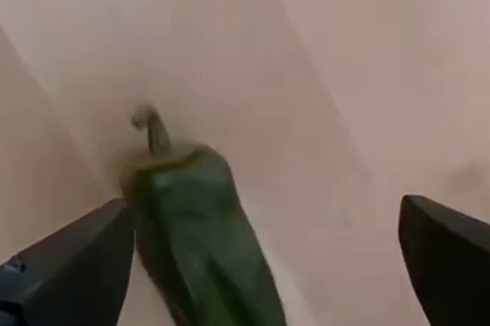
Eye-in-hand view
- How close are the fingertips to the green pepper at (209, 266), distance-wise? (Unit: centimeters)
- The fingertips are 5.2 cm from the green pepper at (209, 266).
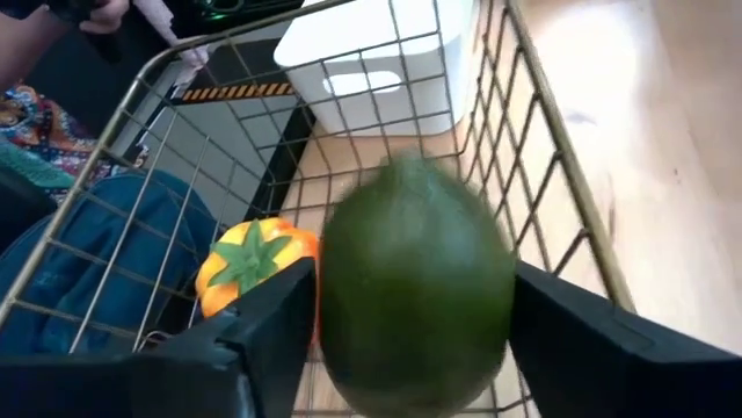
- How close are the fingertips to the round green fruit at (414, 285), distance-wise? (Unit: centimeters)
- The fingertips are 3.3 cm from the round green fruit at (414, 285).
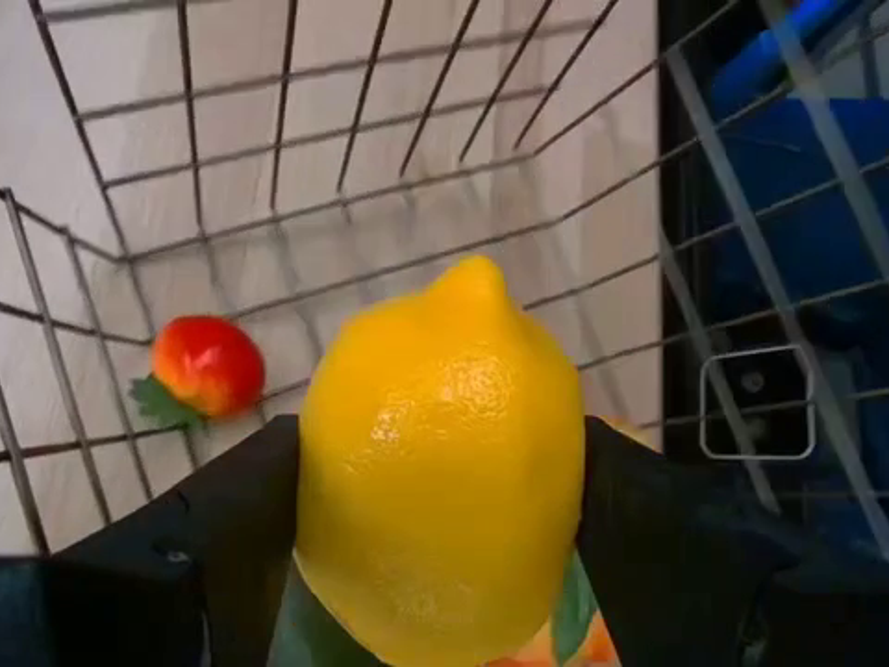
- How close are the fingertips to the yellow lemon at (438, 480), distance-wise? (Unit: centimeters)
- The fingertips are 2.5 cm from the yellow lemon at (438, 480).
